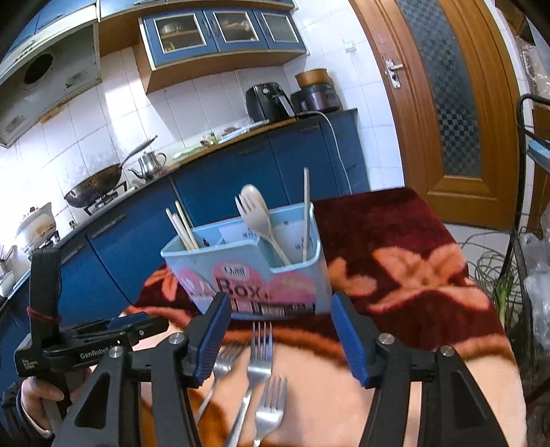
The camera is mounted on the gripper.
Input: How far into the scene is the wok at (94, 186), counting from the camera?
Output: Somewhere near 0.659 m.
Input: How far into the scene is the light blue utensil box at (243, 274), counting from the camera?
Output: Somewhere near 0.218 m.
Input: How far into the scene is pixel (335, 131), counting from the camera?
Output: Somewhere near 1.230 m.
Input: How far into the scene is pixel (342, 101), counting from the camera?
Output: Somewhere near 1.353 m.
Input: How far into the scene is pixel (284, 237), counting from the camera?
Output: Somewhere near 0.256 m.
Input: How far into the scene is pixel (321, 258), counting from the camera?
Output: Somewhere near 0.221 m.
